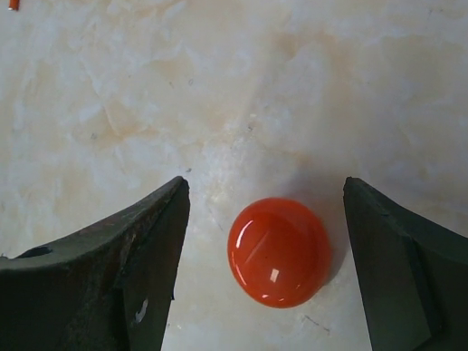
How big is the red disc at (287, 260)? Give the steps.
Actual size ≈ 4.8 cm
Edges: (240, 213), (317, 290)
Size in the image = sqrt((317 - 240)^2 + (290 - 213)^2) = 109 px
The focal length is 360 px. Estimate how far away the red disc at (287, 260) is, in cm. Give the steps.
Depth = focal length * actual size / size in the image = 360 * 4.8 / 109 = 15.9 cm
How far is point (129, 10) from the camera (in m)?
0.233
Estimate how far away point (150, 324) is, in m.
0.100
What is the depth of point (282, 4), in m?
0.182
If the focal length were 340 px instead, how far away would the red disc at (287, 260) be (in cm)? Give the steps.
Depth = focal length * actual size / size in the image = 340 * 4.8 / 109 = 15.0 cm
